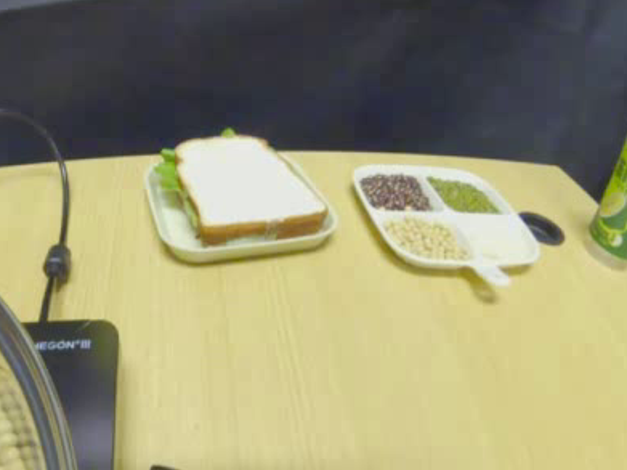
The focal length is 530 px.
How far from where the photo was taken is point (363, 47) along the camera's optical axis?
24.71 inches

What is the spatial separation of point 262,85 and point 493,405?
483 mm

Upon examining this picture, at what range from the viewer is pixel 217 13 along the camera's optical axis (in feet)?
1.811

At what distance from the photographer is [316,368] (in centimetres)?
31.9

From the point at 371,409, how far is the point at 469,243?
20.2cm

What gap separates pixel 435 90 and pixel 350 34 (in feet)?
0.501

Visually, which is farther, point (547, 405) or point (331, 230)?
point (331, 230)

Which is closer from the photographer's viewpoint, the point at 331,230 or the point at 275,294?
the point at 275,294

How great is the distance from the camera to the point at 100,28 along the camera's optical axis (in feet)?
1.695

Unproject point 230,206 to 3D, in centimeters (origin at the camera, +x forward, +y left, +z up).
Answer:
(39.4, 6.3, 2.5)

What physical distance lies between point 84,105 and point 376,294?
1.398ft

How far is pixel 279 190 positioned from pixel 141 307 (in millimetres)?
158

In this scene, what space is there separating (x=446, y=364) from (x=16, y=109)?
550mm

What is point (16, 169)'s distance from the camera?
47.0cm

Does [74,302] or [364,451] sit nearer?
[364,451]

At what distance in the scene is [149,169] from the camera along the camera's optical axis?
46.1 cm

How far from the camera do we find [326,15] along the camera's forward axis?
1.937ft

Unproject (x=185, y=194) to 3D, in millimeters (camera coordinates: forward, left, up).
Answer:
(413, 103, 38)

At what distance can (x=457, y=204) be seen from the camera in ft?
1.624

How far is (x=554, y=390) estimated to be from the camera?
334 millimetres

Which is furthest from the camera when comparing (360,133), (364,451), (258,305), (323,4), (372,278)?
(360,133)

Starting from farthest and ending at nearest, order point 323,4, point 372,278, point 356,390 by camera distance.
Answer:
point 323,4 > point 372,278 > point 356,390

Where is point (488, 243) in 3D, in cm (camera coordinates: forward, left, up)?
(44.9, -16.0, -0.2)
